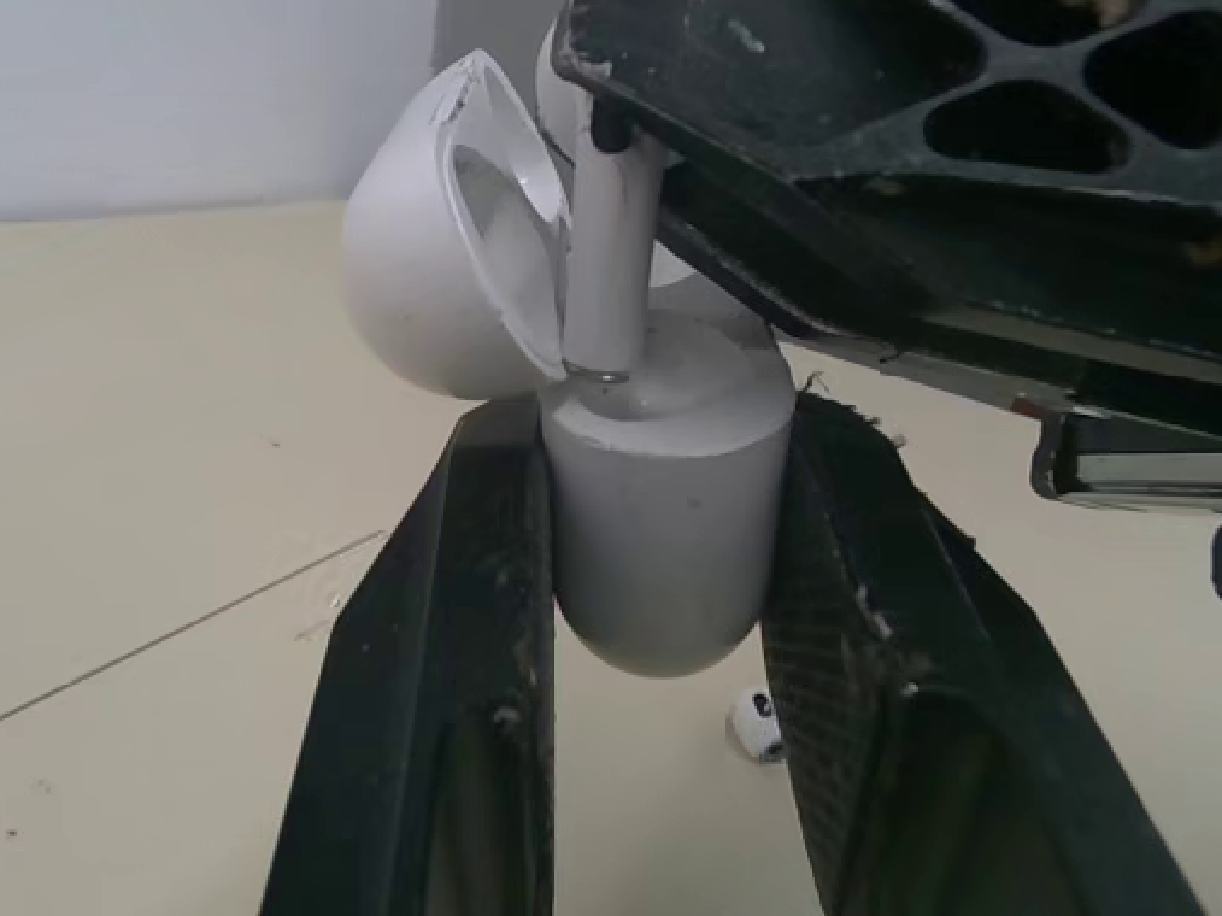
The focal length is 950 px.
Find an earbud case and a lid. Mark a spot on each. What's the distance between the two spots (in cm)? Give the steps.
Earbud case: at (664, 524), depth ~ 7.3 cm
Lid: at (435, 235), depth ~ 7.1 cm
Offset in the image plane ~ 2.8 cm
Depth offset = 7.3 - 7.1 = 0.2 cm
Total distance = sqrt(offset in the image plane**2 + depth offset**2) = sqrt(2.8**2 + 0.2**2) = 2.8 cm
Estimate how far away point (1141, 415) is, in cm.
7.5
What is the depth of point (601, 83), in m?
0.060
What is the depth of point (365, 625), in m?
0.065
